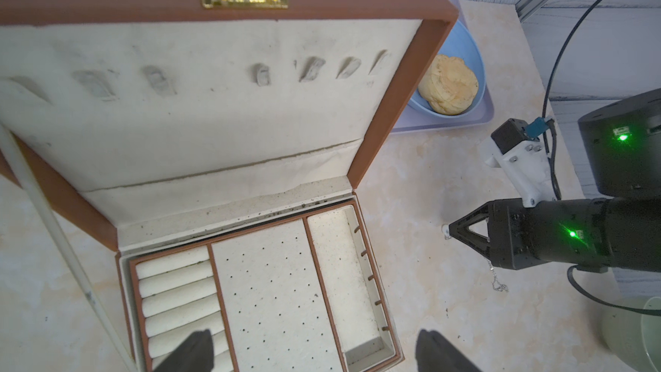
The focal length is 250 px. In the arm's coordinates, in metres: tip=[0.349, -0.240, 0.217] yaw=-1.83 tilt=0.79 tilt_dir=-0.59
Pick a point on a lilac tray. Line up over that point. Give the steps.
Lilac tray: pixel (418, 123)
Spot straight below the gripper: (259, 297)
Offset right in the picture ≈ 0.242 m
Offset up in the picture ≈ 0.224 m
Picture right, in the arm's axes = (cos(yaw), sin(yaw)) = (cos(-1.83), sin(-1.83)) = (-0.256, -0.967)
Picture up, in the arm's axes = (-sin(yaw), cos(yaw)) = (0.967, -0.256)
Move = offset right × picture right + offset up × picture up = 0.242 × (-0.256, -0.967) + 0.224 × (0.967, -0.256) = (0.155, -0.291) m
New position = tip + move = (0.349, -0.240) + (0.155, -0.291) = (0.504, -0.531) m
Length of the move = √(0.155² + (-0.291)²) = 0.330 m
Already lined up (within 0.02 m)? 0.330 ≥ 0.02, so no
